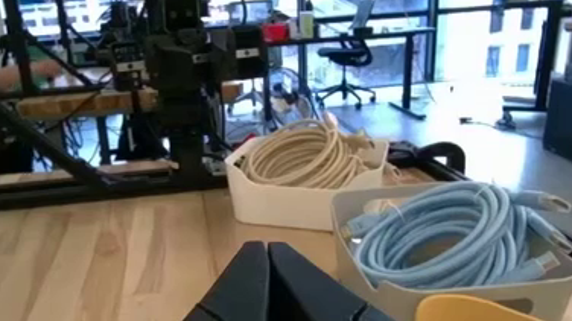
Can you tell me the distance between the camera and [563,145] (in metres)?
3.500

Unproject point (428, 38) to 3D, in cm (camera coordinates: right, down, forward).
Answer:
(121.1, -104.7, 451.4)

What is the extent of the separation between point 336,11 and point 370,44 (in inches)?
16.08

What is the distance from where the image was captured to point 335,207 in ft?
1.602

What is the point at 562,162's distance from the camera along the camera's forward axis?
341.9 cm

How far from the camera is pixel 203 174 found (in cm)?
75.8

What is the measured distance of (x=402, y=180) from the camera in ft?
2.398

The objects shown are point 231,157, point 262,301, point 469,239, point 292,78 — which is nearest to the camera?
point 262,301

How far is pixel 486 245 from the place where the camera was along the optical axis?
1.220 ft

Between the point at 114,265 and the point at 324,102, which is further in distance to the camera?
the point at 324,102

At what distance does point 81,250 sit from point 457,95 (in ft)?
14.728

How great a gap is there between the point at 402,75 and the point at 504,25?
3.097 ft

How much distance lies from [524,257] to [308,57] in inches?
160.56

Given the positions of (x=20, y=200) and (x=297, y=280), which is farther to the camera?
(x=20, y=200)

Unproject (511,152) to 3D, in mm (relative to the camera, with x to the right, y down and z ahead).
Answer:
(1533, -47, 3602)

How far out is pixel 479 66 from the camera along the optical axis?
4.633 metres

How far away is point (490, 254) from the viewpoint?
0.372 meters

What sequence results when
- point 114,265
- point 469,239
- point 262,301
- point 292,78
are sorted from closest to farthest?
point 262,301 → point 469,239 → point 114,265 → point 292,78

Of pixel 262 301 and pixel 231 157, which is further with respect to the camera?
pixel 231 157

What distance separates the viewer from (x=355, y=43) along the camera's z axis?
4.335 metres

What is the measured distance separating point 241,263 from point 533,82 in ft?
15.912

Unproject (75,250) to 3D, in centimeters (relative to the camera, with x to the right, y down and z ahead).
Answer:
(-25.5, 10.8, 57.2)

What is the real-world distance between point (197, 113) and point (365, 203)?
1.059ft
